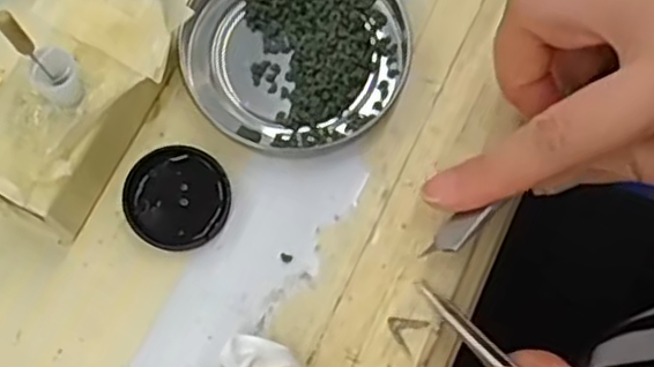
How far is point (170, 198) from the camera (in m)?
0.26
